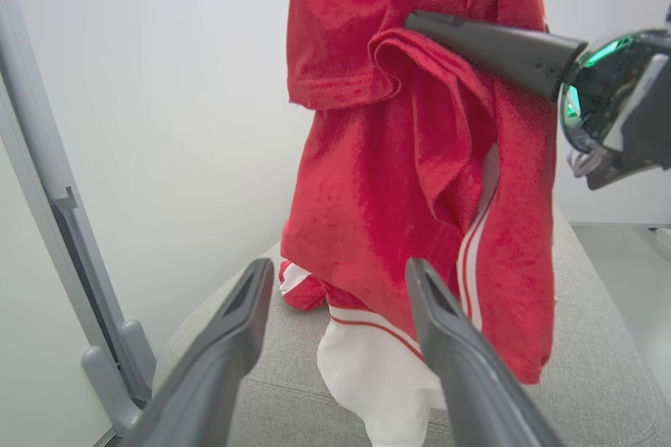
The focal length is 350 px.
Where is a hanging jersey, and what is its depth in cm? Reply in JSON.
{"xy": [393, 177], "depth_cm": 20.2}
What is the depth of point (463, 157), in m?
0.166
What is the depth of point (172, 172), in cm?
71.6
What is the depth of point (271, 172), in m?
1.078
